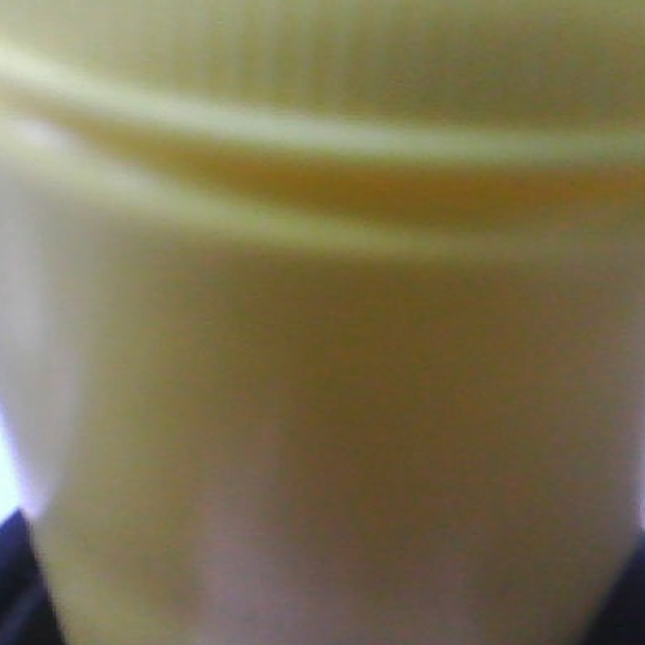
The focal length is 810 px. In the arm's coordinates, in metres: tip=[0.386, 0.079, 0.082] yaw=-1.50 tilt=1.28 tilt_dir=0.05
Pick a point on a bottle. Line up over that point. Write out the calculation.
Bottle: at (331, 321)
Going straight down, the gripper lands at: (313, 541)
Gap right in the picture ≈ -0.001 m
Gap up in the picture ≈ -0.010 m, ignoring height (the point only appears above the landing spot because of the viewpoint)
Picture right, in the arm's axes = (cos(yaw), sin(yaw)) = (cos(-1.50), sin(-1.50)) = (0.071, -0.997)
Picture up, in the arm's axes = (-sin(yaw), cos(yaw)) = (0.997, 0.071)
Move = gap right · picture right + gap up · picture up = -0.001 · (0.071, -0.997) + (-0.010) · (0.997, 0.071) = (-0.010, 0.000) m
Target = tip + move = (0.386, 0.079) + (-0.010, 0.000) = (0.376, 0.079) m
Distance to move = √((-0.010)² + 0.000²) = 0.010 m
Lined up before moving (within 0.02 m)? 0.010 < 0.02, so yes
